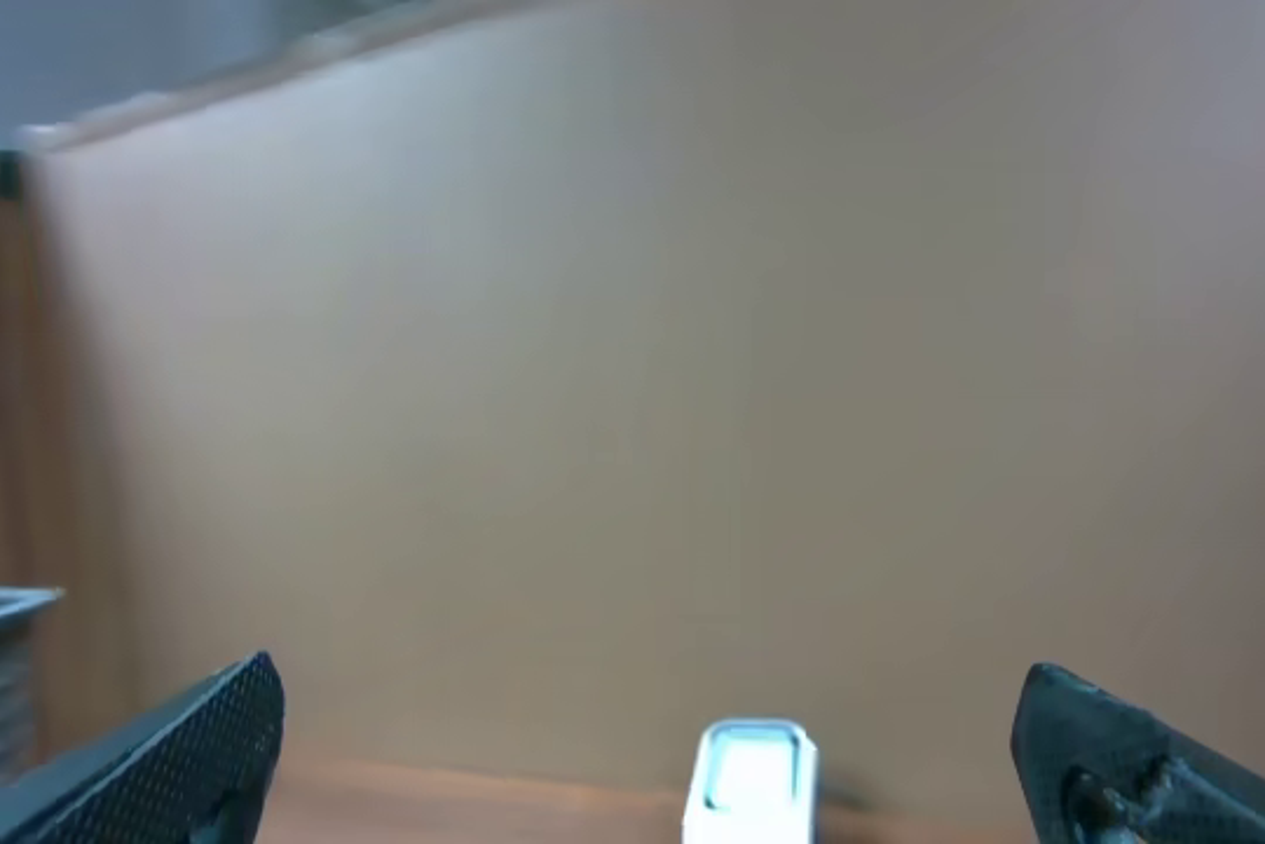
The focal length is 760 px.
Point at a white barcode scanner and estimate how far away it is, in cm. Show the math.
Pixel: (753, 795)
Edges: (692, 781), (816, 781)
Size in the image = 816 - 692 = 124 px
Real size ≈ 9.4 cm
Depth = focal length * real size / size in the image = 760 * 9.4 / 124 = 57.6 cm
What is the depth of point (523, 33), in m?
0.71
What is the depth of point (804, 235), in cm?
63.1
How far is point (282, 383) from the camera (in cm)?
84.7
